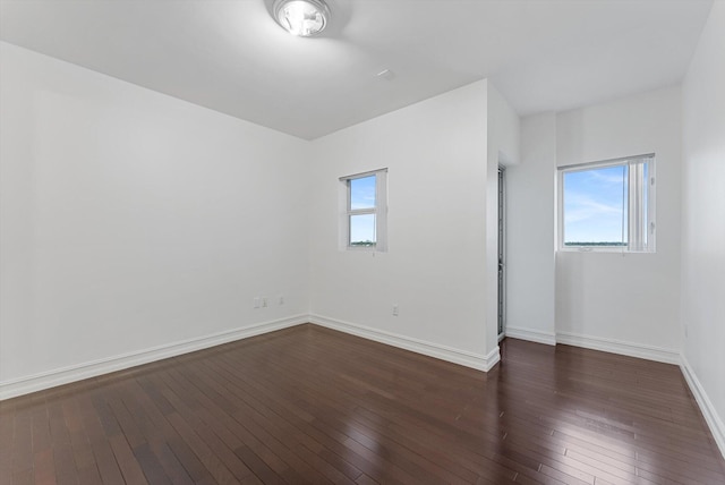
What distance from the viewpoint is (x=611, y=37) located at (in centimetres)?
227

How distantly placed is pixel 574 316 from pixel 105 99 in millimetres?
5461

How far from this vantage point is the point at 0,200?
235 centimetres

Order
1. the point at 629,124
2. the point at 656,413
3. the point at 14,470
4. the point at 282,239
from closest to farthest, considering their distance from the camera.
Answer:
the point at 14,470 < the point at 656,413 < the point at 629,124 < the point at 282,239

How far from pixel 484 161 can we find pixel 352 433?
2547 millimetres

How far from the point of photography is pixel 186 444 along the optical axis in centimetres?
182

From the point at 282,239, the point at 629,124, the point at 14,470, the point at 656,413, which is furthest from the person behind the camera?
the point at 282,239

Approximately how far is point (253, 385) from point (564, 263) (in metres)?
3.66

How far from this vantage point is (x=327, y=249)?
447 cm

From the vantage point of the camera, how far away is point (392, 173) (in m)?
3.65

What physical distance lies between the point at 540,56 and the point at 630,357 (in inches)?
123

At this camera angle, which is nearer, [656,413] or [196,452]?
[196,452]

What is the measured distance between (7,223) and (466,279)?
396 centimetres

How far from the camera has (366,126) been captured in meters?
3.95

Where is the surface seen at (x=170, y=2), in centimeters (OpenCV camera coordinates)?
(-127, -158, 197)

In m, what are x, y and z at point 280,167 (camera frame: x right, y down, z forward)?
(-1.19, -1.10, 4.34)

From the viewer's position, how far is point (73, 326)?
264 cm

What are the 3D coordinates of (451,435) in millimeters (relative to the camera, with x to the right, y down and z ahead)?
(565, 1227, 1895)

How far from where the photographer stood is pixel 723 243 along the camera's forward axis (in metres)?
1.79

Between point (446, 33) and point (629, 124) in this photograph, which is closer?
point (446, 33)

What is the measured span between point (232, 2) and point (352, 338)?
351cm

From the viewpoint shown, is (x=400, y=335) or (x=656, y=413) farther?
(x=400, y=335)

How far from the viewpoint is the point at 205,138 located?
354 centimetres
